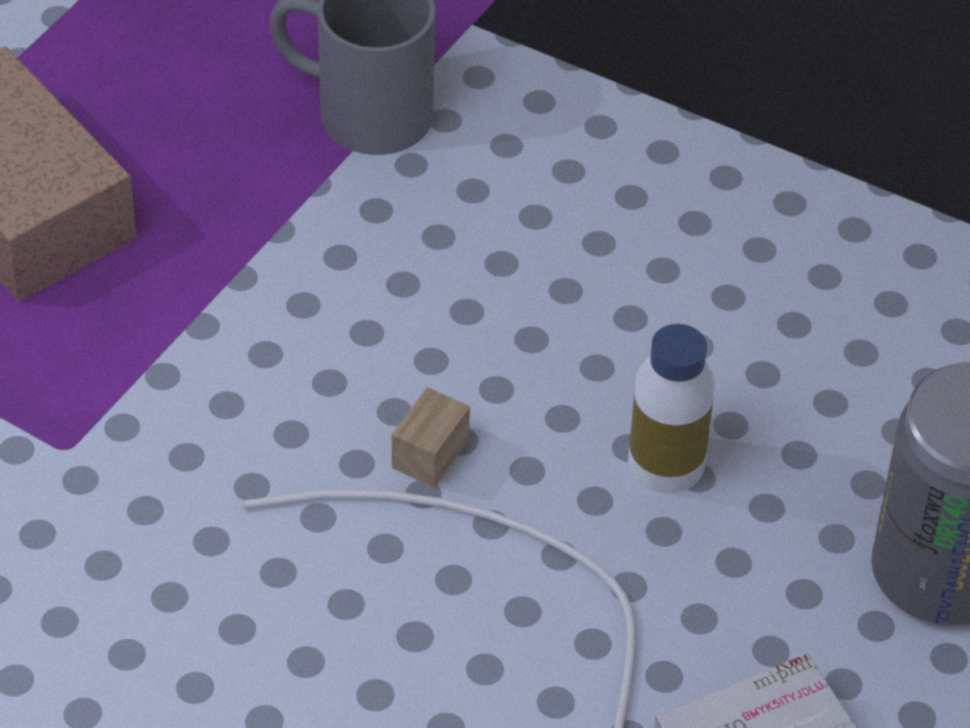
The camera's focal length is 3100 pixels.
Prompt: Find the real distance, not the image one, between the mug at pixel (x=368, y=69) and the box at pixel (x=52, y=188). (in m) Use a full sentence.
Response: The vector from the mug at pixel (x=368, y=69) to the box at pixel (x=52, y=188) has a length of 0.20 meters.

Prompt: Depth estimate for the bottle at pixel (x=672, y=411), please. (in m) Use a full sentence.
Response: The range from the camera to the bottle at pixel (x=672, y=411) is 1.69 meters.

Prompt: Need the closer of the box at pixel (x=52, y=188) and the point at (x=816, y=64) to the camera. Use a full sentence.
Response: Out of the box at pixel (x=52, y=188) and the point at (x=816, y=64), closest to the camera is the box at pixel (x=52, y=188).

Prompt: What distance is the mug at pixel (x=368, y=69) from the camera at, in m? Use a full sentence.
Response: Judging by eye, the mug at pixel (x=368, y=69) is 1.84 meters from the camera.

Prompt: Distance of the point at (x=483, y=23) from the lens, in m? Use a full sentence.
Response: In camera coordinates, the point at (x=483, y=23) has a depth of 2.46 meters.

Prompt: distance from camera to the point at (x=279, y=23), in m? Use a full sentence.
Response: The point at (x=279, y=23) lies at roughly 1.89 meters from the camera.

